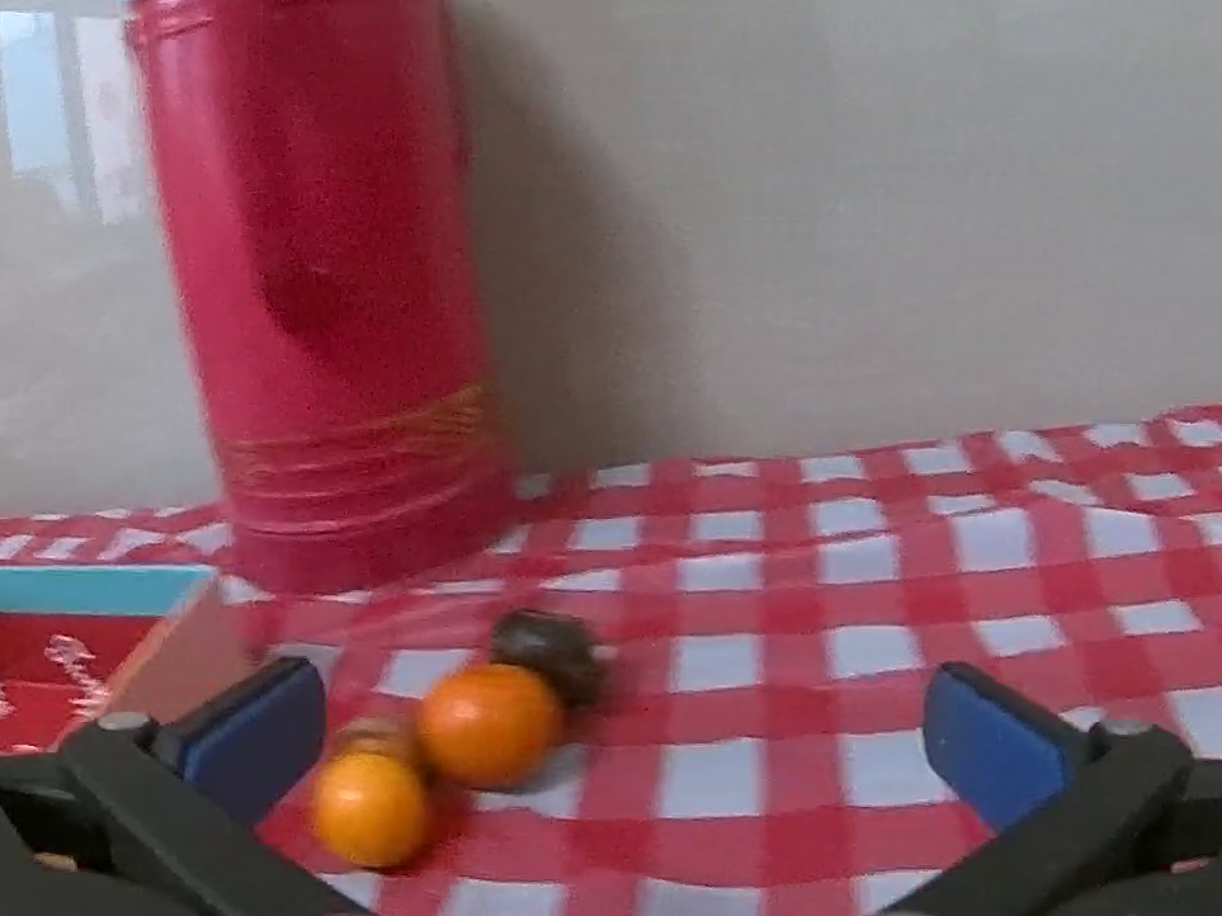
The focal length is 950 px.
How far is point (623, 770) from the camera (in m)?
0.287
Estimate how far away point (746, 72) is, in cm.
47.5
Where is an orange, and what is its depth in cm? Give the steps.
Position in the image: (494, 722)
Edge pixels: (416, 726), (564, 726)
Size in the image = 564 - 416 = 148 px
Real size ~ 4.5 cm
Depth = focal length * real size / size in the image = 950 * 4.5 / 148 = 28.9 cm
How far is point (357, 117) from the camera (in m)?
0.362
